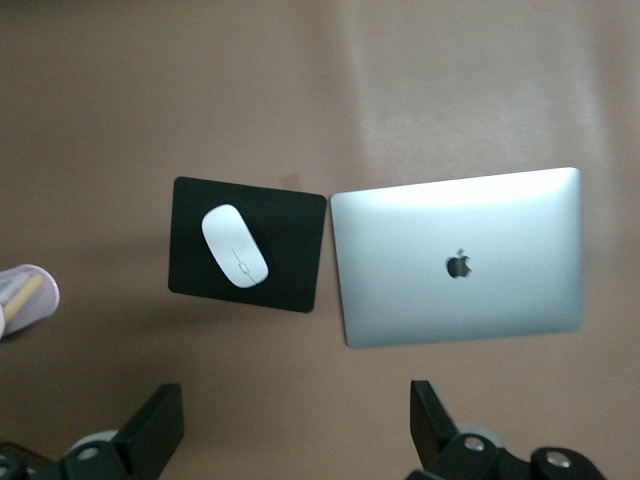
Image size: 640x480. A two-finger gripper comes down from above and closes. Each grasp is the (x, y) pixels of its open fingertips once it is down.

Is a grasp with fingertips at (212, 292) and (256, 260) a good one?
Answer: No

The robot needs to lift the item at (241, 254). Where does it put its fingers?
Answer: [[212, 257], [261, 232]]

